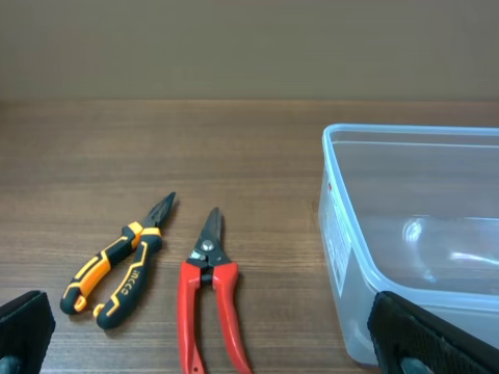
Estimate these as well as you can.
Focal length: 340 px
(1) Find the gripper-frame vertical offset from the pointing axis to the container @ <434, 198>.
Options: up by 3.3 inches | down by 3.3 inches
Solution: down by 3.3 inches
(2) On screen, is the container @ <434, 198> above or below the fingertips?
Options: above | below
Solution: above
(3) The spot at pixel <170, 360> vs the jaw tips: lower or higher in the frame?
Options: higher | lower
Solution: lower
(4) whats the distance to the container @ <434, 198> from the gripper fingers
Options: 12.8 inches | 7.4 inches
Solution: 12.8 inches
